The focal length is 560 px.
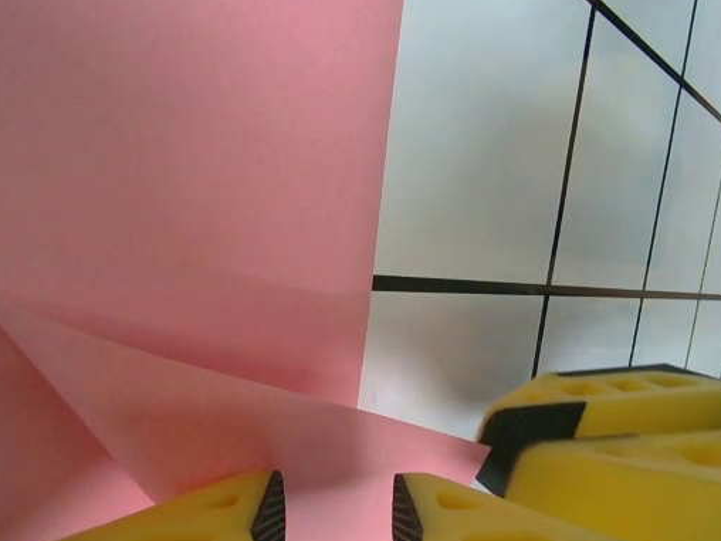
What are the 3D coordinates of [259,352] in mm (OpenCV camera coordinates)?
(-21, 17, 116)

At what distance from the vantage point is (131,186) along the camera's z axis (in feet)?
0.30

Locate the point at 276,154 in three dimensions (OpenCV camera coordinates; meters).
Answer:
(-0.017, -0.023, 0.112)

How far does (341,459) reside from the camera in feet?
0.41

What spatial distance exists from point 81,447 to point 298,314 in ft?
0.16

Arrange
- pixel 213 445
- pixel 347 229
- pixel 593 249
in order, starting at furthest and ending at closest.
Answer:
pixel 593 249
pixel 347 229
pixel 213 445

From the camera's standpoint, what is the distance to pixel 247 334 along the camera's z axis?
0.371 ft

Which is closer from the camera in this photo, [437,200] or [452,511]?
[452,511]

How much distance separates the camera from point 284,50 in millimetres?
110

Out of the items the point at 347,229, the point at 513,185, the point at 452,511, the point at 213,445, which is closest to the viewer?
the point at 452,511

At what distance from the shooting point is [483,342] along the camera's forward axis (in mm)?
178

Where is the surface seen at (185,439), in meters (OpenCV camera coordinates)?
(-0.032, 0.031, 0.100)

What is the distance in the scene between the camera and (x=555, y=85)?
0.19 m

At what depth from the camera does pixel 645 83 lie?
24.0 cm

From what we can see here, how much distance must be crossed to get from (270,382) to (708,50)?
0.29 m

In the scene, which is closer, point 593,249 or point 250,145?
point 250,145

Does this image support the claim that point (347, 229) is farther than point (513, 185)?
No

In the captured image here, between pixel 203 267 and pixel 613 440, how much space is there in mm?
82

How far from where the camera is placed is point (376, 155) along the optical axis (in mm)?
133

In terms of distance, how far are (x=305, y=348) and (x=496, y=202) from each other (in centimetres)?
8.0

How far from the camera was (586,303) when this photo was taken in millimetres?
231

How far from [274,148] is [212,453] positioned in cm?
6.0

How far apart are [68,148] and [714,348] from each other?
1.427ft
